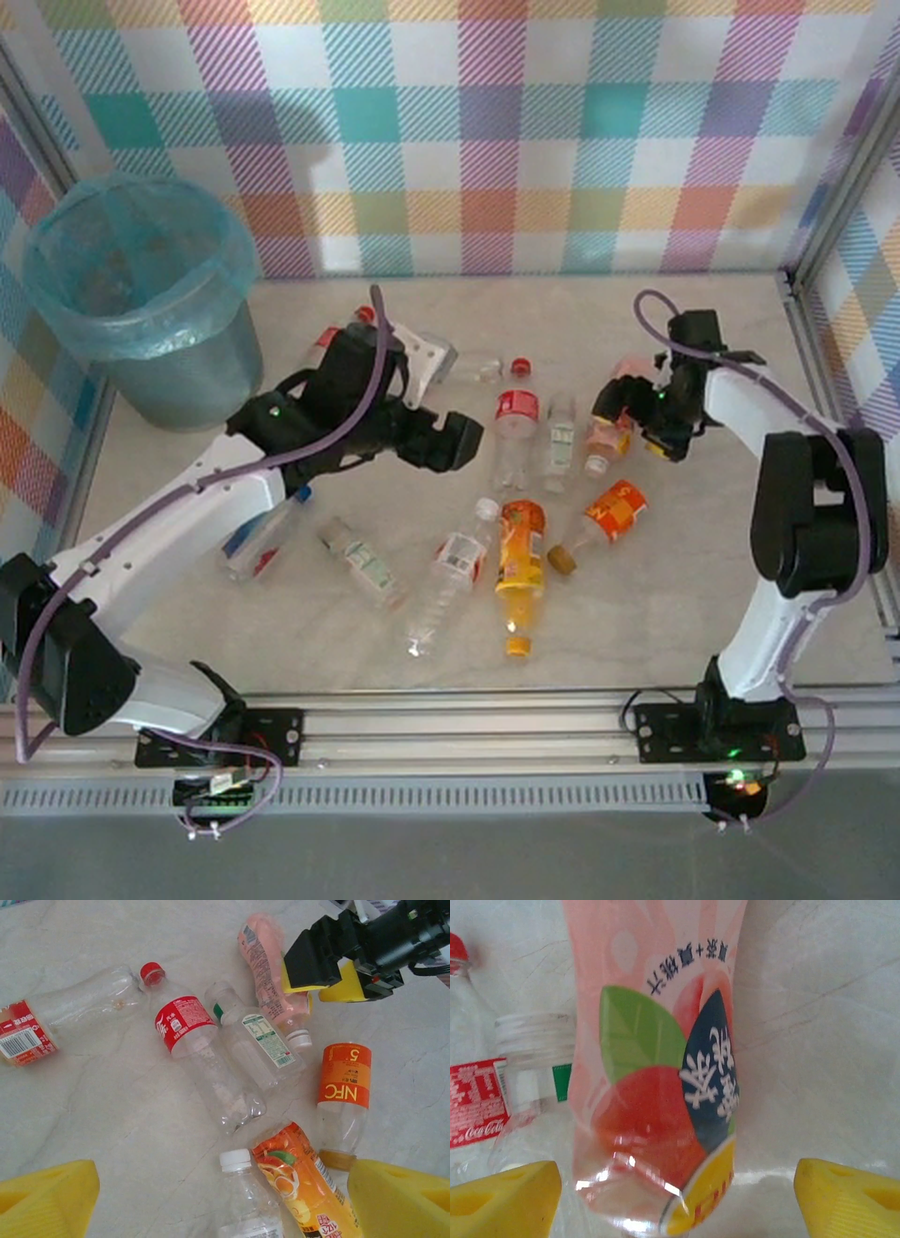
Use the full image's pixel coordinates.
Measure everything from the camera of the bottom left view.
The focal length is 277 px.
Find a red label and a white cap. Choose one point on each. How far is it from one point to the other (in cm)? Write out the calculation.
Red label: at (185, 1024), depth ≈ 30.9 cm
White cap: at (235, 1160), depth ≈ 28.2 cm
Gap in the image plane ≈ 15.4 cm
Depth gap = 30.9 - 28.2 = 2.7 cm
Straight-line distance = √(gap in the image plane² + depth gap²) = √(15.4² + 2.7²) = 15.6 cm
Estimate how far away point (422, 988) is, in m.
0.489
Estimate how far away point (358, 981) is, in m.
0.332
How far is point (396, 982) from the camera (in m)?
0.303
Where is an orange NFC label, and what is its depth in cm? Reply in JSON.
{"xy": [342, 1093], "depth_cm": 31.9}
